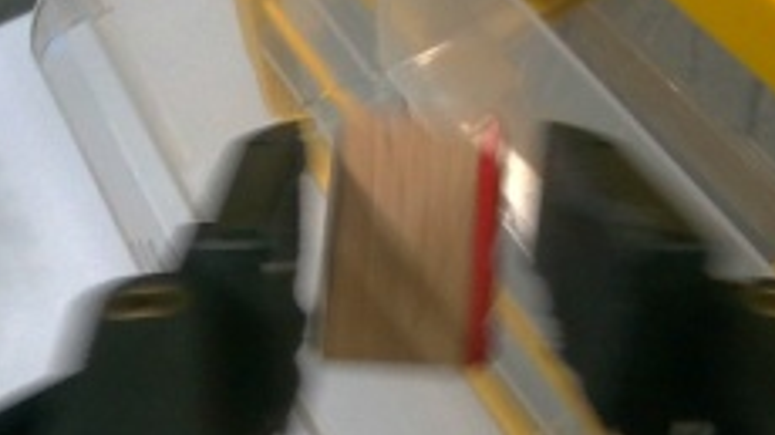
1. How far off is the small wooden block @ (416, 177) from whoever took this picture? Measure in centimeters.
It's about 9.9 cm away.
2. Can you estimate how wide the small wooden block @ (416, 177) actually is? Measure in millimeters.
Maybe 21 mm.
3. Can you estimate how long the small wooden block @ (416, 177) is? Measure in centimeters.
It measures roughly 3.2 cm.
